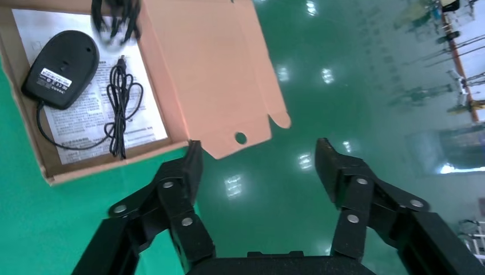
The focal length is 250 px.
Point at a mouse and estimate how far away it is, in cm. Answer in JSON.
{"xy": [60, 69], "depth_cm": 31.4}
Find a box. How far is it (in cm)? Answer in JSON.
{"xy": [211, 74], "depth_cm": 42.2}
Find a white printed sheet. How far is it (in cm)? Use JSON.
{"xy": [86, 109], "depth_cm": 34.2}
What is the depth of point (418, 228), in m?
0.088
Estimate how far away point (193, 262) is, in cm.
7.4
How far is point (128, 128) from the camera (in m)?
0.374
